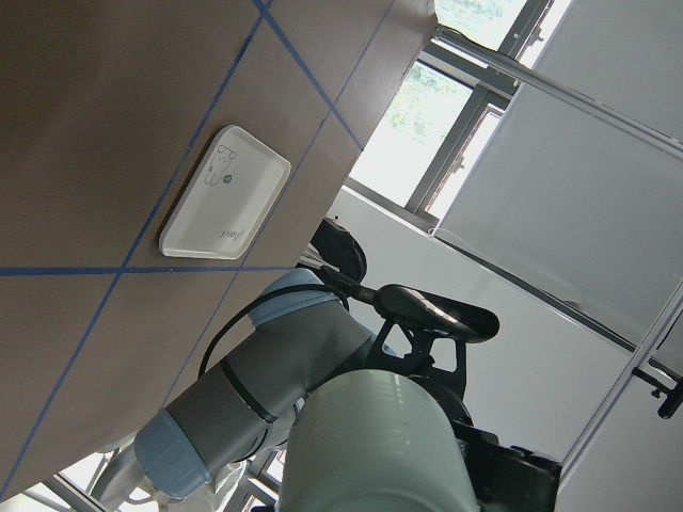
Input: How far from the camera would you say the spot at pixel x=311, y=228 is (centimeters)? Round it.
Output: 138 centimeters
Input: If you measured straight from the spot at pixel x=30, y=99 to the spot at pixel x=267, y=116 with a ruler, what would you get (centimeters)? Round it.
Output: 42 centimeters
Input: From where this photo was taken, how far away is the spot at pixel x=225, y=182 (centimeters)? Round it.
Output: 80 centimeters
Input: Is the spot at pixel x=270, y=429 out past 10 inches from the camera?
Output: yep
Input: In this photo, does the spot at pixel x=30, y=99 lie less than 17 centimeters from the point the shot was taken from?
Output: nope
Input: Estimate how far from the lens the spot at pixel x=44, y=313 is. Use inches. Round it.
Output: 23 inches
